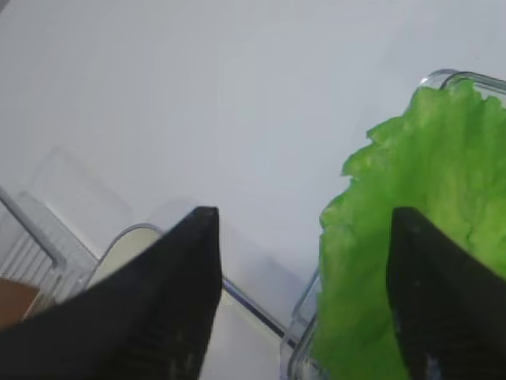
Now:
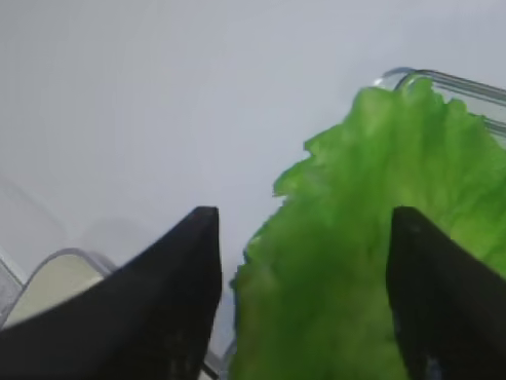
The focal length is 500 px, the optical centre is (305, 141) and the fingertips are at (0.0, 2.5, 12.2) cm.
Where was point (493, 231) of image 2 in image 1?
out of view
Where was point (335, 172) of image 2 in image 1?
[396, 154]
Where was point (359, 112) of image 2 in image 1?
[416, 107]
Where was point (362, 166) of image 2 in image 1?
[416, 151]
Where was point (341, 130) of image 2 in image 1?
[402, 122]
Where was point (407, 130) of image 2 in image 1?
[453, 123]
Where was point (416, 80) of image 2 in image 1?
[459, 80]
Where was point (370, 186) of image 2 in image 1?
[422, 167]
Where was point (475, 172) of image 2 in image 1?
out of view
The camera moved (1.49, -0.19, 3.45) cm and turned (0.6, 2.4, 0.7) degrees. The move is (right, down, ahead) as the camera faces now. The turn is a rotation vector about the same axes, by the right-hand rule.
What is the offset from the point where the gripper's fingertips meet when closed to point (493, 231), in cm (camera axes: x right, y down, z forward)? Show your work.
In image 1: out of view, so can't triangulate
Estimated depth ≈ 15.8 cm
Right of the camera = (x − centre x) × depth / focal length = (493 − 305) × 15.8 / 500 = 5.9 cm
Down from the camera = (y − centre y) × depth / focal length = (231 − 141) × 15.8 / 500 = 2.8 cm
From the fingertips = (right, down, depth) − fingertips = (5.9, 2.8, 15.8) − (0.0, 2.5, 12.2) = (5.9, 0.3, 3.6) cm
Would closing now pinch that exact spot? no
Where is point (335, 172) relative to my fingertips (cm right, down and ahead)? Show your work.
In image 1: (396, 154)
Lens distortion: small
Corrected for the turn = (396, 154) rotated by (-0.6, -2.4, -0.7) degrees = (375, 158)
Shift in x = 375 − 335 = 40 px
Pixels from centre = 375 − 305 = 70 px
Depth = (focal length × move right − pixels from centre × move ahead) / shift = (500 × 1.49 − 70 × 3.45) / 40 = (745 − 241.5) / 40 = 503.5 / 40 = 12.6 cm
Right of the camera = (x − centre x) × depth / focal length = (335 − 305) × 12.6 / 500 = 0.8 cm
Down from the camera = (y − centre y) × depth / focal length = (172 − 141) × 12.6 / 500 = 0.8 cm
From the fingertips = (right, down, depth) − fingertips = (0.8, 0.8, 12.6) − (0.0, 2.5, 12.2) = (0.8, -1.7, 0.4) cm
Would closing now pinch that exact spot? maybe
